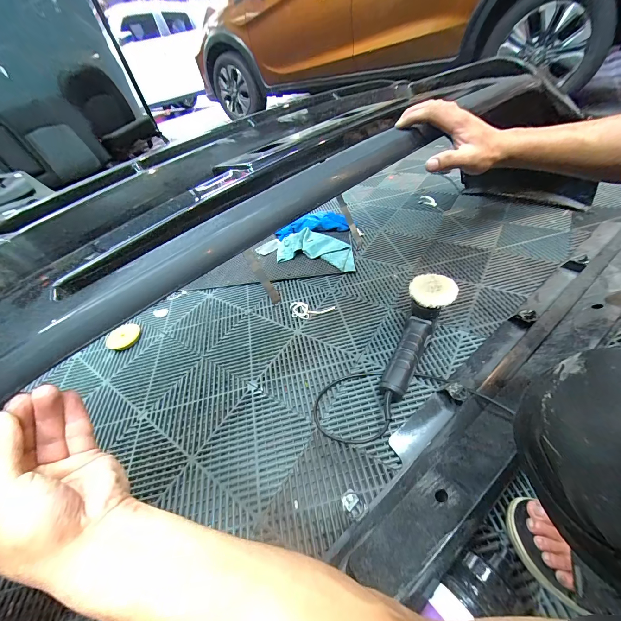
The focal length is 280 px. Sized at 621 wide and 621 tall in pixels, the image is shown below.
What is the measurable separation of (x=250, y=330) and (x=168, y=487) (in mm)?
422

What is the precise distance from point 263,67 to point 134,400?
8.193ft

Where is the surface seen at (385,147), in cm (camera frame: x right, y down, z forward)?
(10.1, -22.0, 37.5)

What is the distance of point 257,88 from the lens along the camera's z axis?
231.4cm

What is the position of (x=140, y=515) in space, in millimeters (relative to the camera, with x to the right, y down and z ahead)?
(-125, 151, 204)

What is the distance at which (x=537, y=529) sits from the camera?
1.360 feet

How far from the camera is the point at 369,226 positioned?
1.12 metres

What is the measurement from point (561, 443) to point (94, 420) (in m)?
0.91

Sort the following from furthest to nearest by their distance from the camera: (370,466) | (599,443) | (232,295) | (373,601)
(232,295) → (370,466) → (373,601) → (599,443)

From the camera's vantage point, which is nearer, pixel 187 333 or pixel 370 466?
pixel 370 466

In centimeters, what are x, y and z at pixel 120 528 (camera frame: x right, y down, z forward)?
(-13.1, 15.0, 19.0)

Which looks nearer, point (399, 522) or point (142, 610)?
point (142, 610)

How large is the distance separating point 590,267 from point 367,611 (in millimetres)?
981

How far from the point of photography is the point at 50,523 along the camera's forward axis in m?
0.17

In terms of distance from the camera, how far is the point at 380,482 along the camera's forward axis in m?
0.51

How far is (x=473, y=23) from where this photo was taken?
159.9 cm

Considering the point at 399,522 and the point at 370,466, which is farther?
the point at 370,466

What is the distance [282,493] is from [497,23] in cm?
248.4

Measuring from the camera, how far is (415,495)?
456 mm

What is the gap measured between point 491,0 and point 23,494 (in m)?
2.57

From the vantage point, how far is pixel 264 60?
197.6cm

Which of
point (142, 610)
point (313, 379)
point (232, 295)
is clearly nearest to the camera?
point (142, 610)

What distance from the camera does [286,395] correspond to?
0.67 metres
